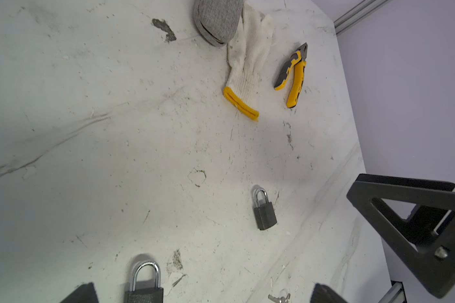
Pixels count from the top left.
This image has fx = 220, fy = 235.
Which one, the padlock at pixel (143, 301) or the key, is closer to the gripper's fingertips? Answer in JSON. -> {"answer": "padlock"}
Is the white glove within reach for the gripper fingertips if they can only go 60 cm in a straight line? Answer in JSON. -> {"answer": true}
